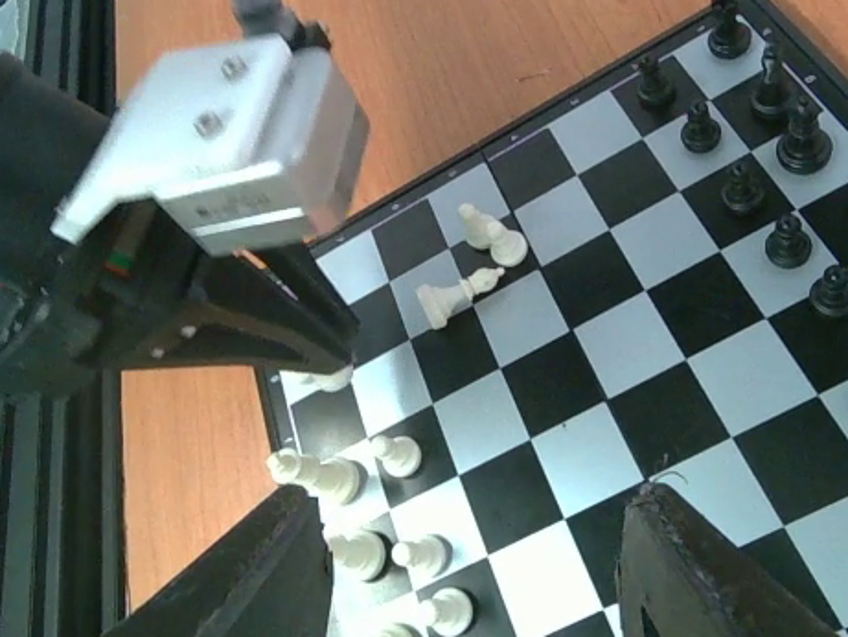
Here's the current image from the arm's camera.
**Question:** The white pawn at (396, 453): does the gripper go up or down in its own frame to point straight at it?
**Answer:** down

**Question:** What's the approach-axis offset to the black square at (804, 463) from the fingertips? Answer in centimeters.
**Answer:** 11.3 centimeters

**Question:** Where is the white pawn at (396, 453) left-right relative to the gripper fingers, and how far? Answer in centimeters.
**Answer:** 3.0 centimeters left

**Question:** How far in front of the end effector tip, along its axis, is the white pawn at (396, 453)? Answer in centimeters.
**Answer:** 15.0 centimeters

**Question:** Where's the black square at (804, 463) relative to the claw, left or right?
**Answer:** right

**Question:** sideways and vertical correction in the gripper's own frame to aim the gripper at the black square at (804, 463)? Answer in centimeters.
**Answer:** 10.8 centimeters right and 8.7 centimeters down

